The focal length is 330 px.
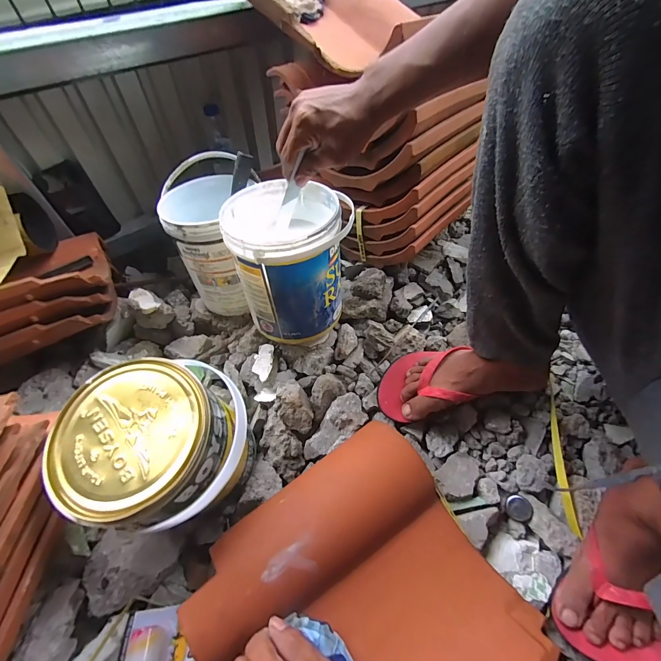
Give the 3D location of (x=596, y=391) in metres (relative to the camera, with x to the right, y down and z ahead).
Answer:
(0.432, 0.099, 0.533)

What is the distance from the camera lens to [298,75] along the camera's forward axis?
20.68 inches

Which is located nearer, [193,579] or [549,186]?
[549,186]

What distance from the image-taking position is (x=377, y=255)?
61.4 centimetres

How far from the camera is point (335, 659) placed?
1.083 feet

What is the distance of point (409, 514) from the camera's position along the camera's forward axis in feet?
1.41

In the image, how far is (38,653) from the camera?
34.3 centimetres

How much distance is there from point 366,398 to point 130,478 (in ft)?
1.11

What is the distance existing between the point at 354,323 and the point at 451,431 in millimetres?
245

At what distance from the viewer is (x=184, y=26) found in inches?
22.55

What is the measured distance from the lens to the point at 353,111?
349 mm

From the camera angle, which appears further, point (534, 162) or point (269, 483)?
point (269, 483)

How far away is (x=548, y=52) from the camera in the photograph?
0.20 metres

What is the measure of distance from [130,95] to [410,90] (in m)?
0.59

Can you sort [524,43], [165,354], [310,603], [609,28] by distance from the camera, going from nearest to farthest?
[609,28]
[524,43]
[310,603]
[165,354]

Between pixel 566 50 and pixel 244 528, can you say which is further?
pixel 244 528

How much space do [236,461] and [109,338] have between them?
19.02 inches

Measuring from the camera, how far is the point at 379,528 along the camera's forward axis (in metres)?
0.41

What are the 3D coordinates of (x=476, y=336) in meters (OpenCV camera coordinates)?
(0.201, 0.008, 0.451)

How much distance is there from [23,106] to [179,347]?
48.8 cm

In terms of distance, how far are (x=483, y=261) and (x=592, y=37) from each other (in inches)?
7.54

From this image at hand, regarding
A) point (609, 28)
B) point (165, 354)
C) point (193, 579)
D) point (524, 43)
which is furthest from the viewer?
point (165, 354)

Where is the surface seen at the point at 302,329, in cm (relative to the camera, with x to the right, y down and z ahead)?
(-4.5, -0.1, 53.7)
